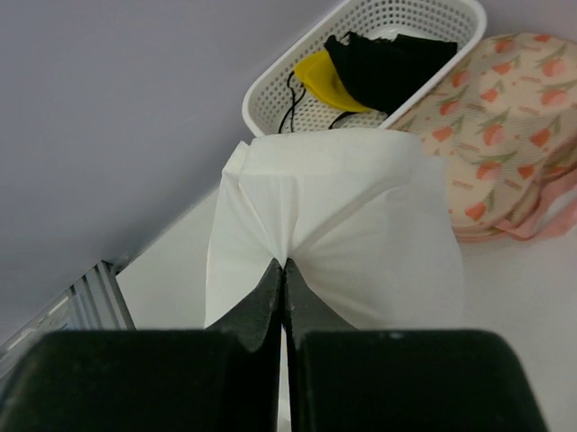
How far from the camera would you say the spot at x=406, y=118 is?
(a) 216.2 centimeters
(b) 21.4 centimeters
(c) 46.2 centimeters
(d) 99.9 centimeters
c
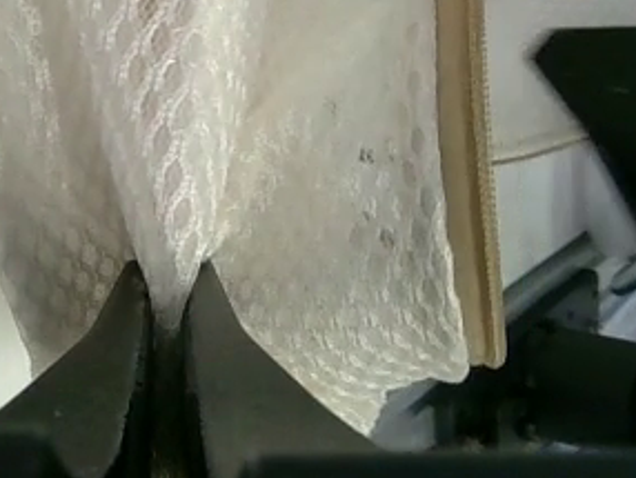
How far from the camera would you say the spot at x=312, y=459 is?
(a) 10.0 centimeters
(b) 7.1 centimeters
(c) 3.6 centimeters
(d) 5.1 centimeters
c
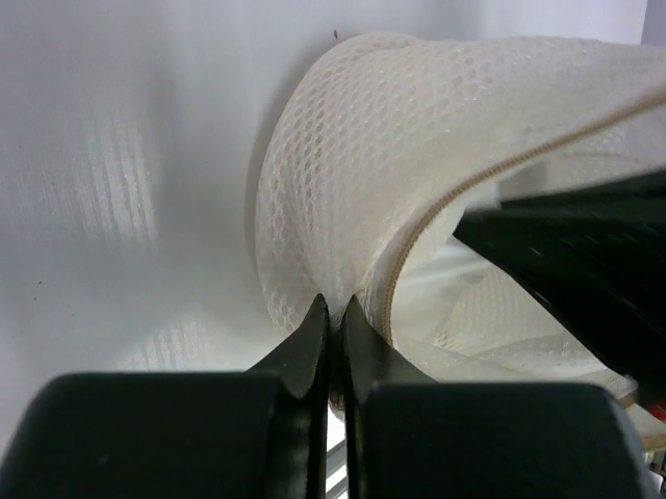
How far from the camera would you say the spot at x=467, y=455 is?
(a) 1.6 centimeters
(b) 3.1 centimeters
b
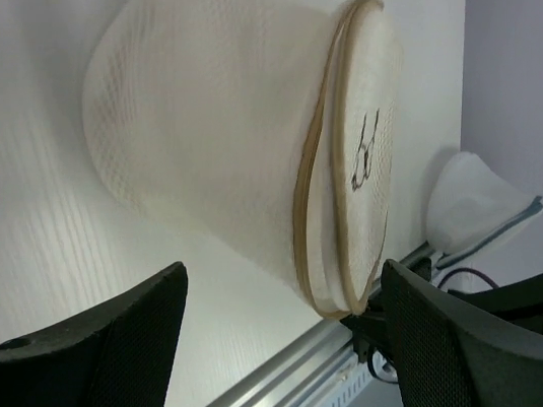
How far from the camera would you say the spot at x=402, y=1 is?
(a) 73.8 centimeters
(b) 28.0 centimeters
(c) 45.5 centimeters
c
